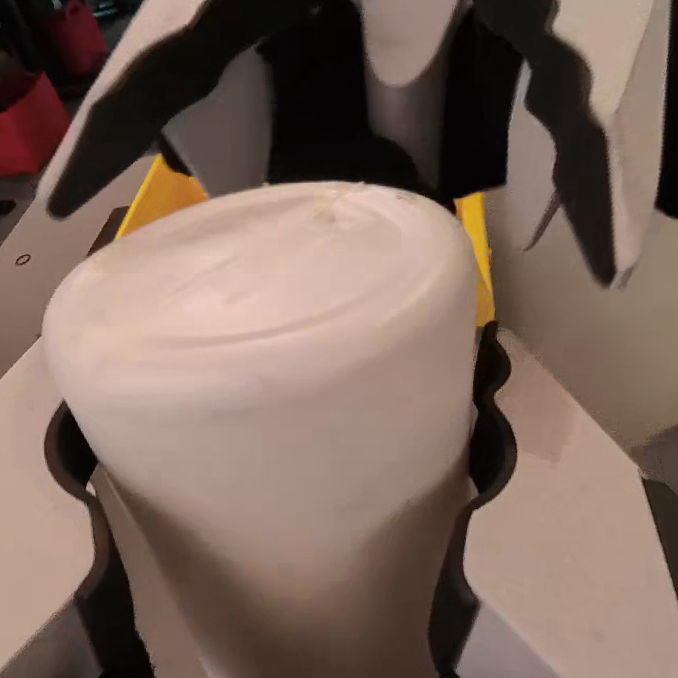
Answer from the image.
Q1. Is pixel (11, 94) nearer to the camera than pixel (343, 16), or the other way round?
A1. pixel (343, 16)

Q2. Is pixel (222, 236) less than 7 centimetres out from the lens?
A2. no

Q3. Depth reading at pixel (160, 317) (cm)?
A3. 8.0

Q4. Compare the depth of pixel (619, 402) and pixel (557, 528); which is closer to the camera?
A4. pixel (557, 528)

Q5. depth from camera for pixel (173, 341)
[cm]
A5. 7.5

